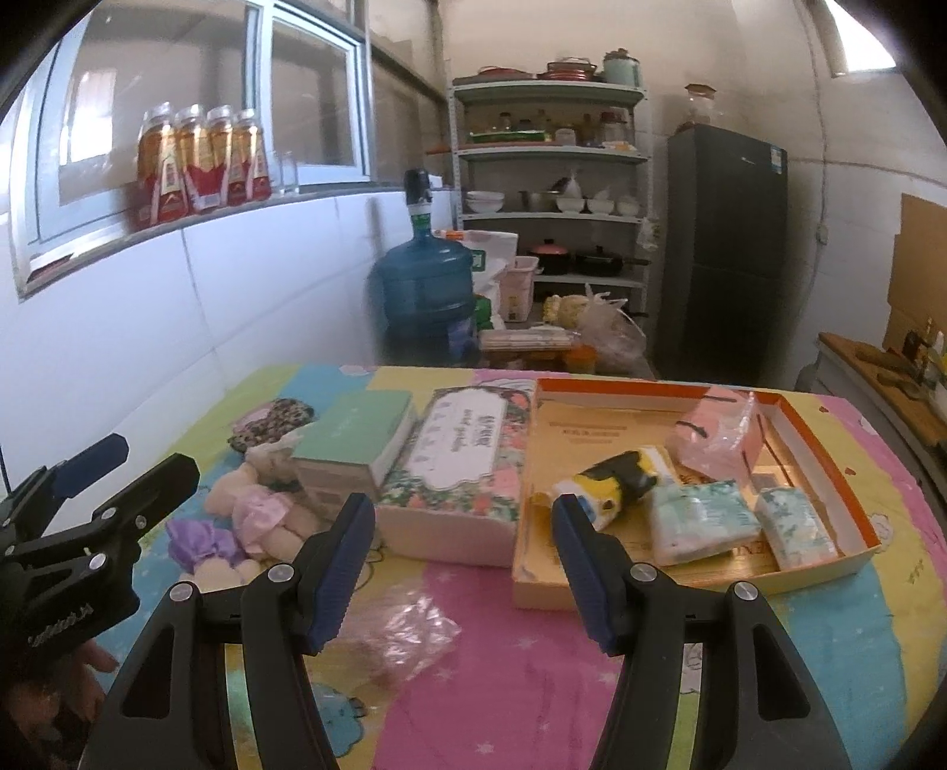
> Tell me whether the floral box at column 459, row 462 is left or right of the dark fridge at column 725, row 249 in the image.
Left.
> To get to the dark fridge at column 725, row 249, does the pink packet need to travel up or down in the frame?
Up.
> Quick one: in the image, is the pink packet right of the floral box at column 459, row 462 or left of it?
Right.
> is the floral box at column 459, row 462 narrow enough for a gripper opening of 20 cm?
Yes.
